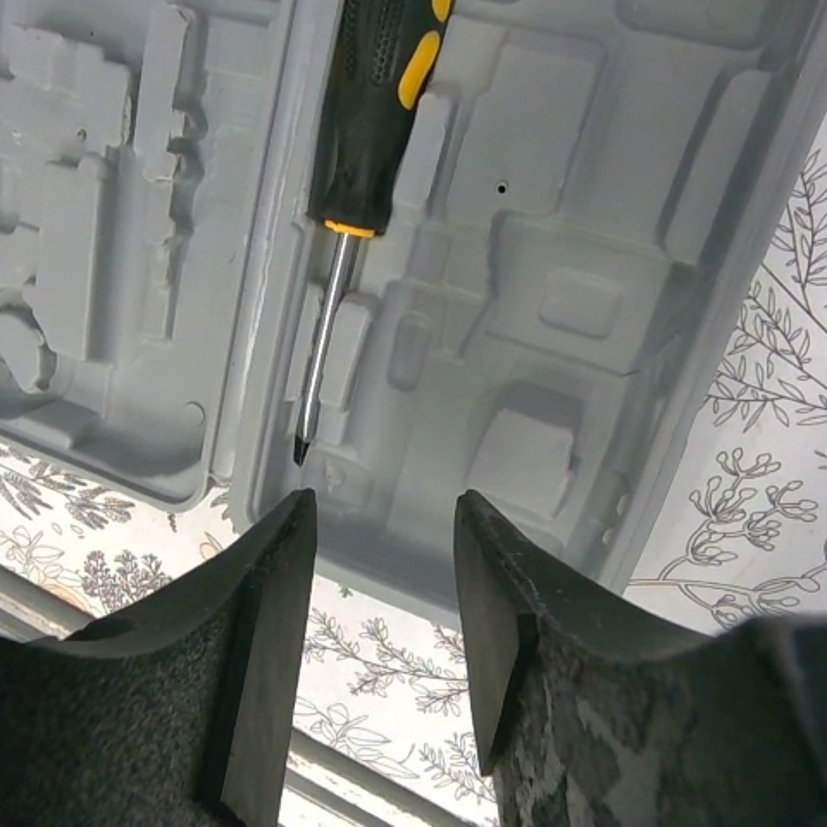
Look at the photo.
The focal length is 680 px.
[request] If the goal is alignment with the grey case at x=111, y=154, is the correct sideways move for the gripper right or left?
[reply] Left
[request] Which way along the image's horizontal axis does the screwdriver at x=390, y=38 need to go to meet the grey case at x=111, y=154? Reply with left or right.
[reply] Left
